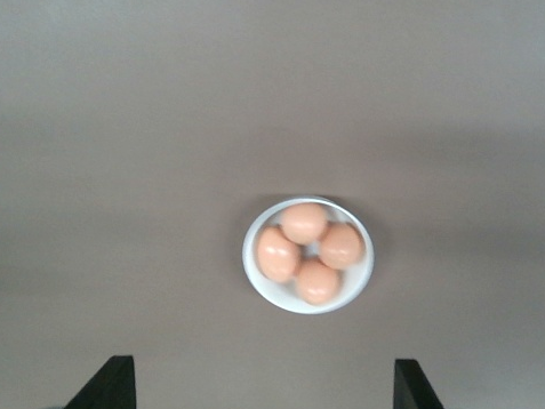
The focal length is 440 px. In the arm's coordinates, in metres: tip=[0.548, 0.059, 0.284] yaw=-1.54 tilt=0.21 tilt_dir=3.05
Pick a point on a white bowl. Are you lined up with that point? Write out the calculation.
White bowl: at (280, 294)
Going straight down, the gripper lands at: (290, 174)
Error right in the picture: about -0.011 m
Error up in the picture: about -0.115 m
Picture right, in the arm's axes = (cos(yaw), sin(yaw)) = (cos(-1.54), sin(-1.54)) = (0.031, -1.000)
Picture up, in the arm's axes = (-sin(yaw), cos(yaw)) = (1.000, 0.031)
Move = error right * picture right + error up * picture up = -0.011 * (0.031, -1.000) + (-0.115) * (1.000, 0.031) = (-0.115, 0.007) m
Target = tip + move = (0.548, 0.059) + (-0.115, 0.007) = (0.433, 0.066) m
Distance to move = sqrt((-0.115)^2 + 0.007^2) = 0.115 m
Lined up (within 0.02 m)? 0.115 >= 0.02, so no
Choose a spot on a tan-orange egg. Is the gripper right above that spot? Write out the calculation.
Tan-orange egg: at (303, 222)
Going straight down, the gripper lands at: (290, 174)
Error right in the picture: about 0.013 m
Error up in the picture: about -0.029 m
Picture right, in the arm's axes = (cos(yaw), sin(yaw)) = (cos(-1.54), sin(-1.54)) = (0.031, -1.000)
Picture up, in the arm's axes = (-sin(yaw), cos(yaw)) = (1.000, 0.031)
Move = error right * picture right + error up * picture up = 0.013 * (0.031, -1.000) + (-0.029) * (1.000, 0.031) = (-0.029, -0.014) m
Target = tip + move = (0.548, 0.059) + (-0.029, -0.014) = (0.519, 0.045) m
Distance to move = sqrt((-0.029)^2 + (-0.014)^2) = 0.032 m
Lined up (within 0.02 m)? 0.032 >= 0.02, so no
